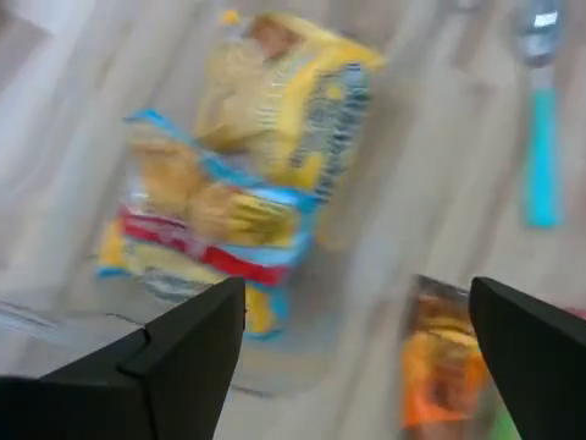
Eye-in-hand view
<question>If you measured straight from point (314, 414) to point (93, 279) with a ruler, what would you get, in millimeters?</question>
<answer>Between point (314, 414) and point (93, 279), the distance is 180 mm.</answer>
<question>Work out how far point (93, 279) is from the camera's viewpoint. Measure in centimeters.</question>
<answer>From the lens, point (93, 279) is about 27.9 cm away.</answer>
